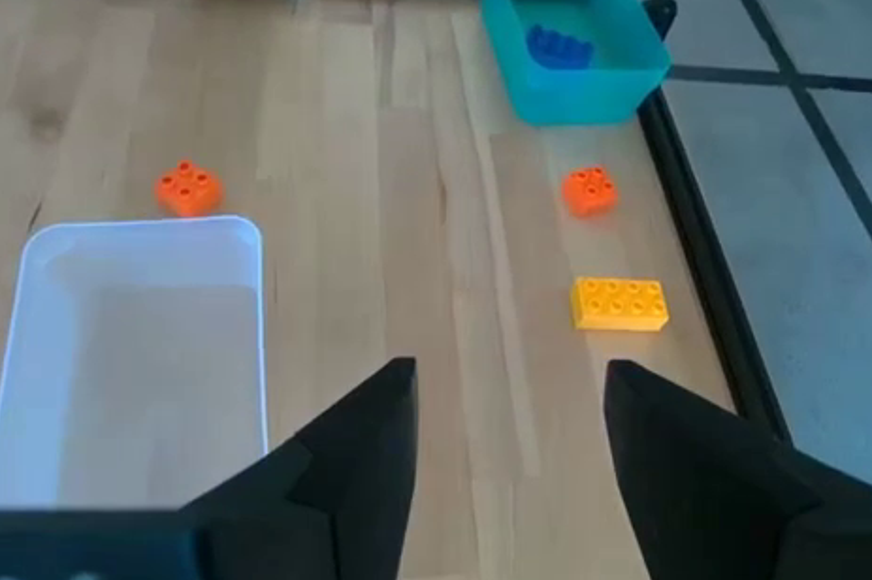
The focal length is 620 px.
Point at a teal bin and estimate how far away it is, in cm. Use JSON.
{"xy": [573, 36], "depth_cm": 60.6}
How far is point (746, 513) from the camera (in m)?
0.06
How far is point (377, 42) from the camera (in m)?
0.56
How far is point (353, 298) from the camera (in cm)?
42.7
